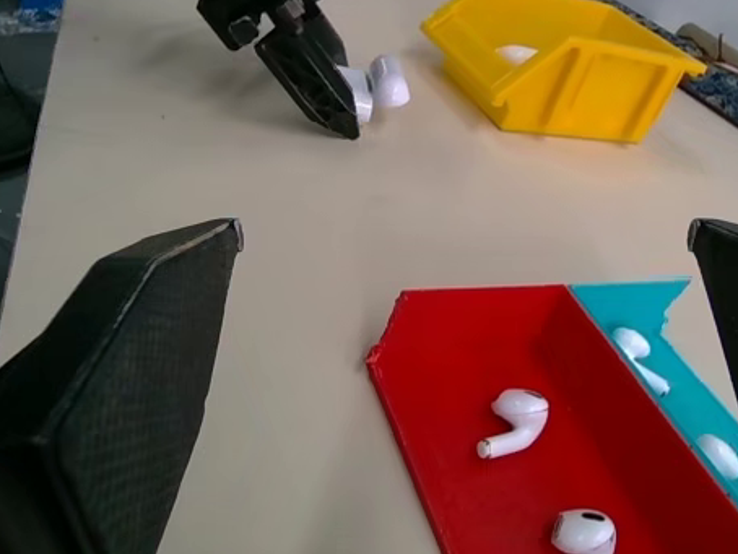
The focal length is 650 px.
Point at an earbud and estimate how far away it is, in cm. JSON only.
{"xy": [522, 406], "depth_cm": 22.6}
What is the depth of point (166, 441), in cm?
7.2
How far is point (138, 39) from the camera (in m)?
0.385
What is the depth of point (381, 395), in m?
0.222
